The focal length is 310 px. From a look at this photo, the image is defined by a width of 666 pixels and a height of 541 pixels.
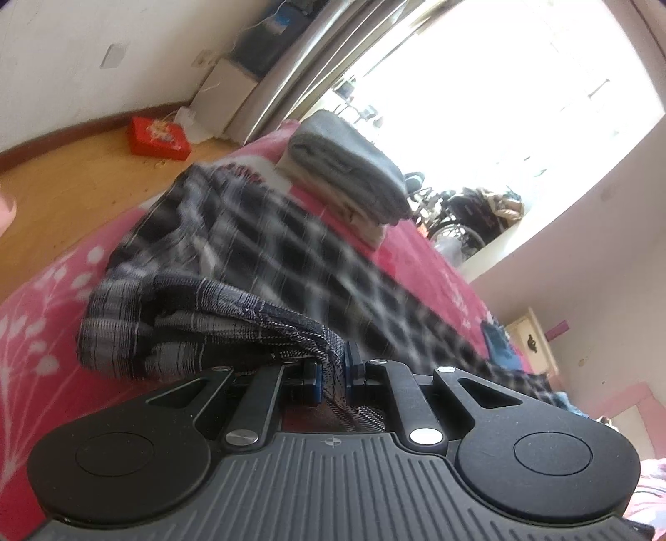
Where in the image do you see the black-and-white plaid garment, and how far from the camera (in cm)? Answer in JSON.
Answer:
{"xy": [258, 249], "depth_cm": 30.8}

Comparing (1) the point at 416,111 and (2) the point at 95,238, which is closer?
(2) the point at 95,238

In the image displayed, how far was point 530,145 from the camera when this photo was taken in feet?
7.61

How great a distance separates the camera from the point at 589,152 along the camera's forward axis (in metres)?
1.55

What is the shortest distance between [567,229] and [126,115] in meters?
2.34

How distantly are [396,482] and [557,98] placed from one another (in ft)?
10.94

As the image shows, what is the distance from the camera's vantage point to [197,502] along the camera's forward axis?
0.127 ft

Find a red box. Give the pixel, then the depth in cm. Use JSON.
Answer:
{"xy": [158, 137], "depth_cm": 93.1}

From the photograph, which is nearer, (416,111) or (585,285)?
(585,285)

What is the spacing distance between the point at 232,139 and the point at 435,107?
1898mm

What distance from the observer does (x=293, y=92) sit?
1.32 m

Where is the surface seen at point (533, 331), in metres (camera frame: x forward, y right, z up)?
(1.568, 1.196, -0.345)

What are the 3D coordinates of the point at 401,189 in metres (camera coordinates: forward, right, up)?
(0.480, 0.108, 0.135)

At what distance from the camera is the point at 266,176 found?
0.41 meters

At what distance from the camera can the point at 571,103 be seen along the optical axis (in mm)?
1982

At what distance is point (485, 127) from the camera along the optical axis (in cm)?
237.8

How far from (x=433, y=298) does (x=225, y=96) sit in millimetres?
1237

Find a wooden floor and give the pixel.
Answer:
(62, 187)

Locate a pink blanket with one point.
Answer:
(38, 333)

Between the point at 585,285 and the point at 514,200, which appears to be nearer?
the point at 585,285

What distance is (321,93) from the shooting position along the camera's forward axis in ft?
5.46
